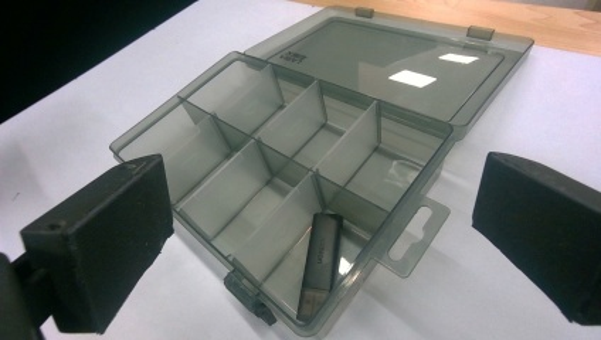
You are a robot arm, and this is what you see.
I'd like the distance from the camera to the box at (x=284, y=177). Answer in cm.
About 20.9 cm
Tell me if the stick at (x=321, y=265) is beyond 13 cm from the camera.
Yes
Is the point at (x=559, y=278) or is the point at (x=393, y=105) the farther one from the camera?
The point at (x=393, y=105)
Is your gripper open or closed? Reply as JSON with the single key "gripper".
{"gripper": "open"}
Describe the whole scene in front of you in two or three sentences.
A translucent grey plastic box divided into compartments sits on a white surface with its lid open. A dark USB stick lies in one of the front compartments. My two black gripper fingers are visible on either side of the view.
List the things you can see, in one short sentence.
I can see a translucent compartment box with an open lid, a dark USB stick, a white surface and my two black gripper fingers.
